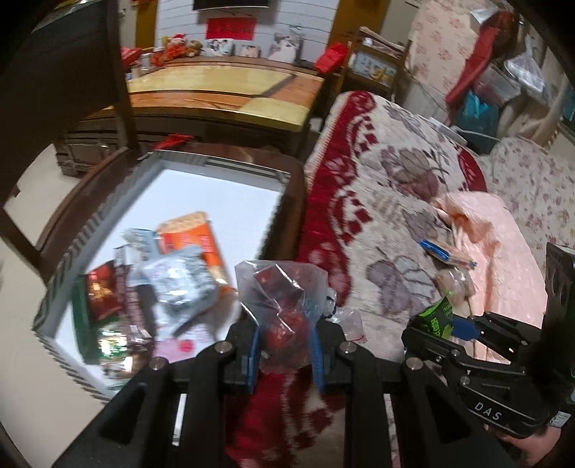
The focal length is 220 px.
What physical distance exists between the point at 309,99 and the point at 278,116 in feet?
0.802

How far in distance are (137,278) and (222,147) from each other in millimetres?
295

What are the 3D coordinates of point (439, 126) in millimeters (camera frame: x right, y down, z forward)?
(578, -450, 578)

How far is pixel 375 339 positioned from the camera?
22.4 cm

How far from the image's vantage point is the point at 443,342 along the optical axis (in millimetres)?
115

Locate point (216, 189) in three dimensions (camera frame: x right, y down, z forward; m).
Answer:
(-0.099, -0.085, 0.303)

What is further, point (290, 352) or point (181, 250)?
point (181, 250)

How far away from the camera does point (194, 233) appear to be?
0.227 meters

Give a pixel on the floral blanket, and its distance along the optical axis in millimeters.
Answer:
[395,173], 440 millimeters

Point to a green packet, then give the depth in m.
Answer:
[434,318], 0.131 m

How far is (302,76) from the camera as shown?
887mm

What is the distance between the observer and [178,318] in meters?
0.159

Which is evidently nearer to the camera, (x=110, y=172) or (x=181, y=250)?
(x=181, y=250)

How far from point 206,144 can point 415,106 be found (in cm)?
140.4

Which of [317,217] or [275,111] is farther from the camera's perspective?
[275,111]

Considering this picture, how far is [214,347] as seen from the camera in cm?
7.7

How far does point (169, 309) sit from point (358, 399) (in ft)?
0.510

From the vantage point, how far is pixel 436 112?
0.923 metres

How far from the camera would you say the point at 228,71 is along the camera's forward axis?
2.550ft
